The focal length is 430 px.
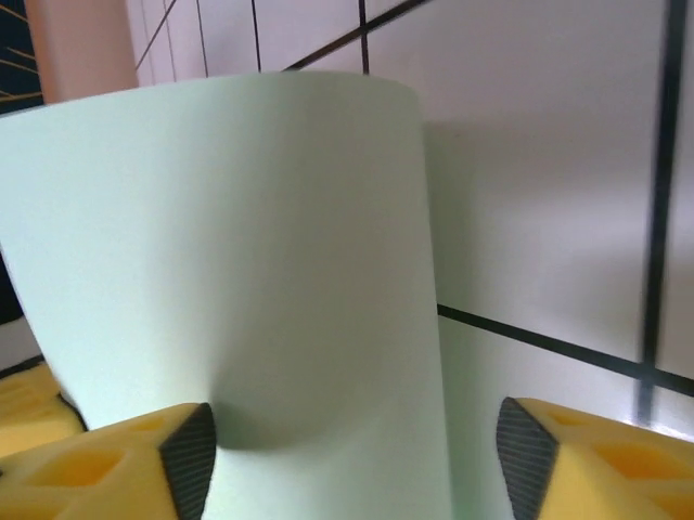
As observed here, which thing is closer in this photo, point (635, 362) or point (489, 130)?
point (635, 362)

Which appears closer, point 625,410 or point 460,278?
point 625,410

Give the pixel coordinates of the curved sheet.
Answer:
(251, 272)

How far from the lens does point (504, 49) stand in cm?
11.1

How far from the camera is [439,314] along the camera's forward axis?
0.490ft

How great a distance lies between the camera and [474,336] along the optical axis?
0.137 metres

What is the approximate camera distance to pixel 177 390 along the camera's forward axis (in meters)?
0.096

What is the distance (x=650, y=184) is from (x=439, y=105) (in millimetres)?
65

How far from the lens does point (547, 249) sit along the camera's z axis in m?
0.111

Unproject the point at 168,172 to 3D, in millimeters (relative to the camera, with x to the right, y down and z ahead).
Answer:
(-34, -17, 81)

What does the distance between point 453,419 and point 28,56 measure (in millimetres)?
662

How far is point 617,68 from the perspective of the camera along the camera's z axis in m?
0.090

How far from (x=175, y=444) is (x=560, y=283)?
9.6 cm

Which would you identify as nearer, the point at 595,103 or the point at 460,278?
the point at 595,103

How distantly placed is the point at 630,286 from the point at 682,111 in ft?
0.122

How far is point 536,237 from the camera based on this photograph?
113mm

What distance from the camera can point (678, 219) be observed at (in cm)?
8.5

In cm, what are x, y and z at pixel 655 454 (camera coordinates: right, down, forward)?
(4.9, 3.0, 6.7)
